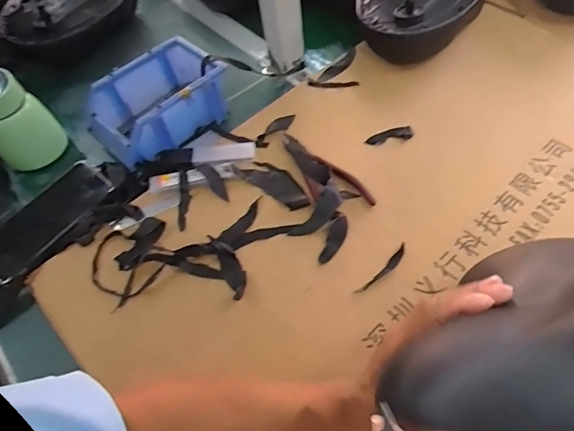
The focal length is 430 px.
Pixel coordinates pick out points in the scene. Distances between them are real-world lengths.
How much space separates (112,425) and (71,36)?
0.656m

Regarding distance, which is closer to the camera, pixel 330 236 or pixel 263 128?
pixel 330 236

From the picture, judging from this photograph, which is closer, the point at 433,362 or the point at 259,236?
the point at 433,362

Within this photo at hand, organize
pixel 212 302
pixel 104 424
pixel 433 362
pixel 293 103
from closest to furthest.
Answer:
pixel 433 362
pixel 104 424
pixel 212 302
pixel 293 103

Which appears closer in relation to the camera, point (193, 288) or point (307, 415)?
point (307, 415)

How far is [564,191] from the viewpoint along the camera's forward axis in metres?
0.489

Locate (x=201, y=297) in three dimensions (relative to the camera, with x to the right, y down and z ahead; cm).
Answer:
(-9.0, 8.7, 46.1)

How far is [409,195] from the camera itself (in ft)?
1.668

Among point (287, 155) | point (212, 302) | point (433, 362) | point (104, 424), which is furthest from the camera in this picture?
point (287, 155)

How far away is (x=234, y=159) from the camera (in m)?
0.561

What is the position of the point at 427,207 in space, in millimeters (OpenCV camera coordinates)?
(165, -10, 496)

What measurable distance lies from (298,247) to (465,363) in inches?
10.34

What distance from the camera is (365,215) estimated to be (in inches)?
19.56

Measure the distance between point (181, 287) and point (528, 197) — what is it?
1.344 feet

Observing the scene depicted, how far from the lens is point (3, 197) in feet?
1.939

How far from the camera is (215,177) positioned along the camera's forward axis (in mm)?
551

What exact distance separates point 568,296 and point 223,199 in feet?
1.253

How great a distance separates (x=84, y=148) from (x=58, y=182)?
0.274 feet

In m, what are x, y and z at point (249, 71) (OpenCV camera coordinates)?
(-0.057, -0.220, 0.662)

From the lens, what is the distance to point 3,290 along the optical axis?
510 millimetres

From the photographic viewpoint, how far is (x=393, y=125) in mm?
571

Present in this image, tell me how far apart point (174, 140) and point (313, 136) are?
19.3cm

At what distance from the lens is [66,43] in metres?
0.729
